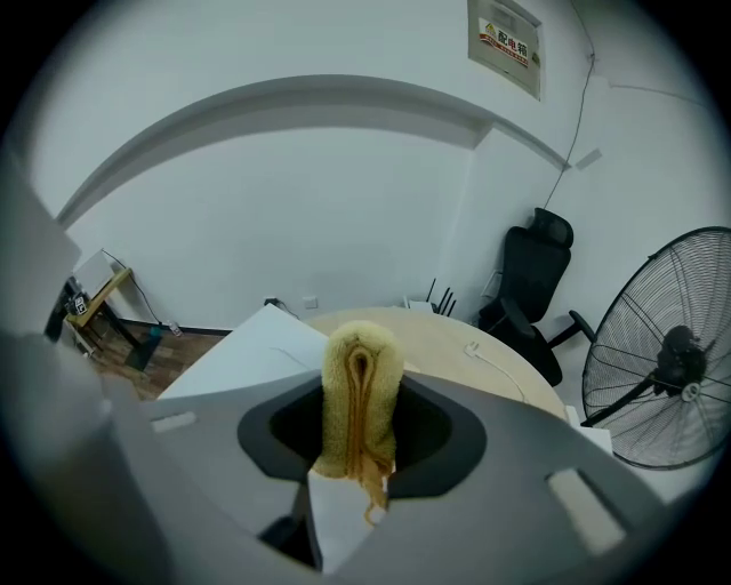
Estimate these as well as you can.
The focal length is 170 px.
> So how far away from us is the cloth located at (358, 395) in this picture (cm)?
Approximately 7.8 centimeters
> How far away does the spot at pixel (401, 277) sit from the point where this was shot (cm)?
Approximately 105.1 centimeters
> Which is nearest the camera out of the spot at pixel (368, 147) and the spot at pixel (251, 258)?
The spot at pixel (368, 147)
> How far off is the spot at pixel (457, 345) from whoever took this picture (cm)?
Approximately 46.2 centimeters
> I'd like to know which is nearer the camera: the spot at pixel (499, 235) or the spot at pixel (455, 370).
The spot at pixel (455, 370)
